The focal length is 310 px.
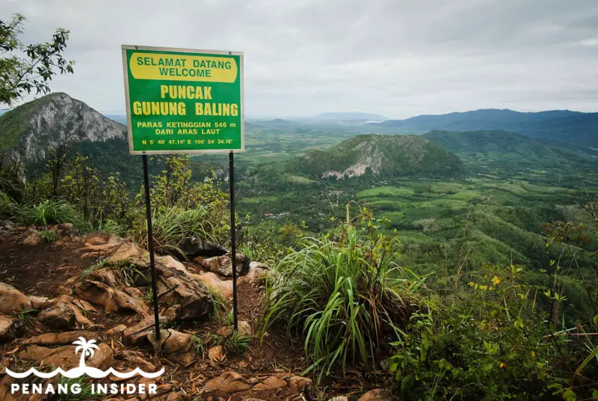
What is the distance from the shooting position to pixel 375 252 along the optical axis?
10.8ft

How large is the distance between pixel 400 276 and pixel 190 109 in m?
3.02

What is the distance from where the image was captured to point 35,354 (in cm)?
246

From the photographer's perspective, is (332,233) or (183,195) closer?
(332,233)

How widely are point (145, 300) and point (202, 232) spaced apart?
2.26m

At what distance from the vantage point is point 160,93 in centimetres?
265

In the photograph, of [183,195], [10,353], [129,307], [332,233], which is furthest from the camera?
[183,195]

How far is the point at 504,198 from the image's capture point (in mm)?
57031

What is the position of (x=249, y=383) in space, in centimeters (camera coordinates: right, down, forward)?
(-44, 160, 271)

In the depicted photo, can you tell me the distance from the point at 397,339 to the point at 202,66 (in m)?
3.20

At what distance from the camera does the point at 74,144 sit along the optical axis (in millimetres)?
8039

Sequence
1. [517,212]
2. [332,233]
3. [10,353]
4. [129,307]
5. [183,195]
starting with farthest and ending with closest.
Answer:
[517,212]
[183,195]
[332,233]
[129,307]
[10,353]

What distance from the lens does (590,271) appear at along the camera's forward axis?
329cm

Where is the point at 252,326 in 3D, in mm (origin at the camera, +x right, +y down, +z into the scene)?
(-537, 1447, 3559)

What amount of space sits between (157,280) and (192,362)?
1.26m

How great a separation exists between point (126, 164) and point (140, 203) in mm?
23644

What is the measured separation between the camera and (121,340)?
2934 millimetres

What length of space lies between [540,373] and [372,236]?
5.43ft

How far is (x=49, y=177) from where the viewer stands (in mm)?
7816

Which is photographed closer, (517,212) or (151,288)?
(151,288)

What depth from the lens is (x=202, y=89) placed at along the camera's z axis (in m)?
2.75

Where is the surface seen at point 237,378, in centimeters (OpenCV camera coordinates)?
(-54, 157, 273)

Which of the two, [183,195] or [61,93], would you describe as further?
[61,93]
